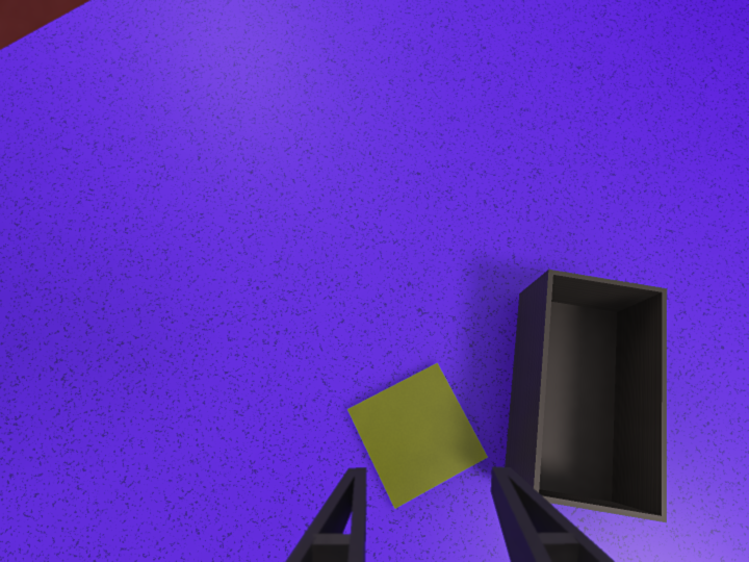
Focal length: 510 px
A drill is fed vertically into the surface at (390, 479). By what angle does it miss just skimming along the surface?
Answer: about 90°
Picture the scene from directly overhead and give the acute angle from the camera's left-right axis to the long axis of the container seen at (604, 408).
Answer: about 81°
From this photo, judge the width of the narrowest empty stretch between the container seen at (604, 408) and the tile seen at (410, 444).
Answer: about 10 millimeters
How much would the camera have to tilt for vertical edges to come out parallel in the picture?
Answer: about 74°
